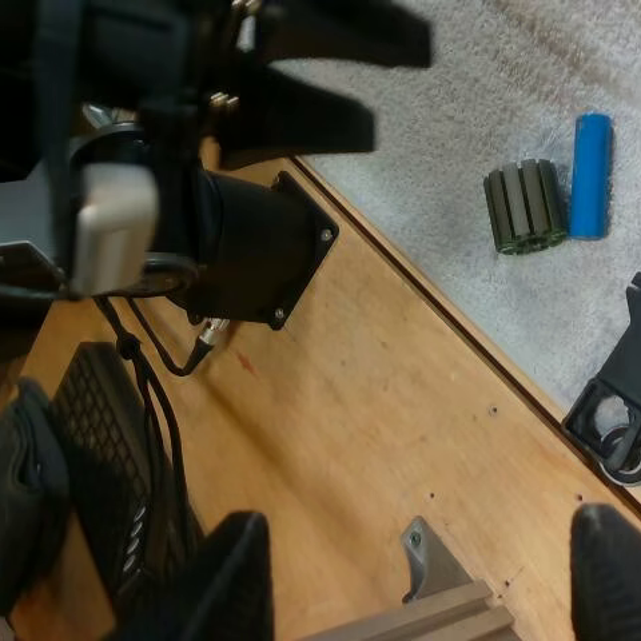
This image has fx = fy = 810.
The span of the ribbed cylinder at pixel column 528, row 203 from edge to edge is four centimetres.
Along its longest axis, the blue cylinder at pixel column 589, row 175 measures seven centimetres.
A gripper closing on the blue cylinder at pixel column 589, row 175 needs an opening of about two centimetres.
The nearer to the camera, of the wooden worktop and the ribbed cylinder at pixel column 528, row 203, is the ribbed cylinder.
